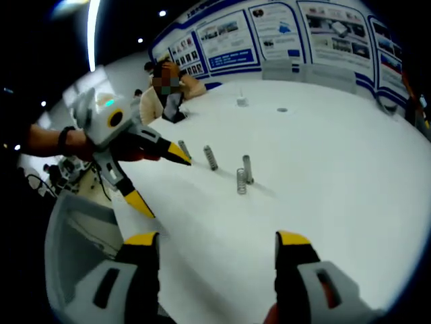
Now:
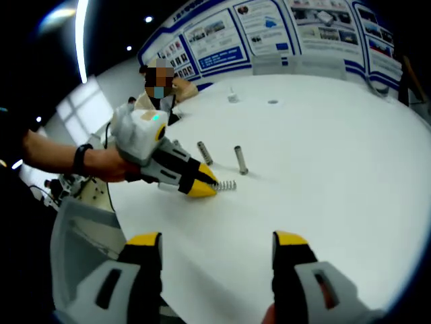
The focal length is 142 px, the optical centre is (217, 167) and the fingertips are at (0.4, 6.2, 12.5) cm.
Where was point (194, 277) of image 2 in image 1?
[191, 278]
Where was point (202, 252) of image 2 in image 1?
[201, 253]
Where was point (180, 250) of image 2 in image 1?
[178, 250]
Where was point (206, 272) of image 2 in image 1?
[203, 275]
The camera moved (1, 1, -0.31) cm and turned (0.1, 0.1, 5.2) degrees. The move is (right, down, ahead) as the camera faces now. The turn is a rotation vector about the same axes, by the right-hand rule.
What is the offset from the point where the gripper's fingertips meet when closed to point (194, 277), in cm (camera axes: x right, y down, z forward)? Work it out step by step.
In image 1: (191, 278)
Lens distortion: too large to triangulate
Depth ~ 15.0 cm
Right of the camera ~ -3.2 cm
Down from the camera ~ 15.1 cm
Offset = (right, down, depth) - fingertips = (-3.2, 15.1, 15.0) - (0.4, 6.2, 12.5) = (-3.6, 8.9, 2.5) cm
Would the fingertips close on that exact spot? no
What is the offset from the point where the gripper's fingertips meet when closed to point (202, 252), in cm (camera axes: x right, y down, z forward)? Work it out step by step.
In image 1: (201, 253)
Lens distortion: too large to triangulate
Depth ~ 17.7 cm
Right of the camera ~ -2.2 cm
Down from the camera ~ 12.2 cm
Offset = (right, down, depth) - fingertips = (-2.2, 12.2, 17.7) - (0.4, 6.2, 12.5) = (-2.6, 6.0, 5.2) cm
Would the fingertips close on that exact spot? no
